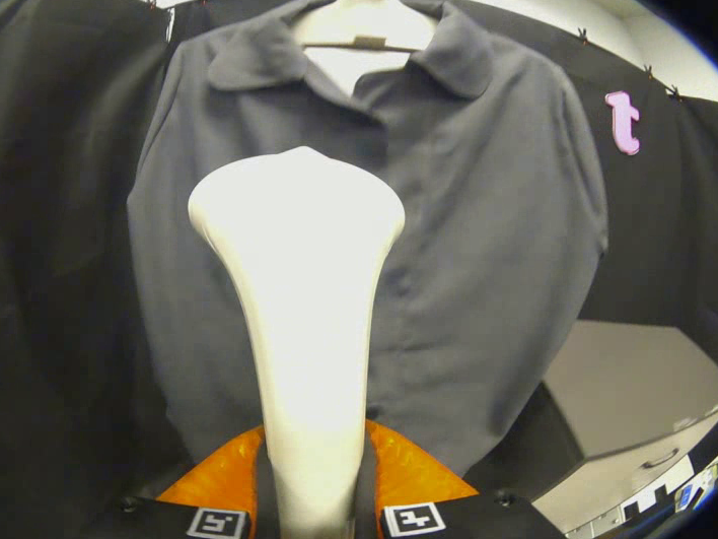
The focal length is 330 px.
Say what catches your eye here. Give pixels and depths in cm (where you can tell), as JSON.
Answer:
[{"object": "white plastic garment steamer", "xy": [302, 318]}, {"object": "white hanger", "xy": [365, 21]}, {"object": "black cloth wall", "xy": [3, 216]}, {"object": "light grey cabinet", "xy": [632, 390]}, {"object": "collar", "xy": [459, 57], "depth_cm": 22.6}]

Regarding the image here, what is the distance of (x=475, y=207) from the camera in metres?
0.294

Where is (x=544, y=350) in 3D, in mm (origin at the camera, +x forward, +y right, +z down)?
(318, 215, 101)

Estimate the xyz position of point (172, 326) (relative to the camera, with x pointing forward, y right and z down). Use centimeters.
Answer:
(30.3, -19.7, 6.9)

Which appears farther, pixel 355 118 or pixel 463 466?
pixel 463 466

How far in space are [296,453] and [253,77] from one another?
327 mm

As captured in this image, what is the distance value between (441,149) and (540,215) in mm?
127

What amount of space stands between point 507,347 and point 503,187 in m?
0.196

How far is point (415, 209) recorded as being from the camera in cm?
28.9

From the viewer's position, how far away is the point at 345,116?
10.29 inches

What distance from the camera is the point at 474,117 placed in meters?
0.262

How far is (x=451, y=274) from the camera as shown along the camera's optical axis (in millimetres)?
313

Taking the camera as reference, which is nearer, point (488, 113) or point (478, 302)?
point (488, 113)

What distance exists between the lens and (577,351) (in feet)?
1.375

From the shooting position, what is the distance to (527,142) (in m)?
0.274

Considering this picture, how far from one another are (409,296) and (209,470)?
25.8 cm

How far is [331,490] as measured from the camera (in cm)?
9.3
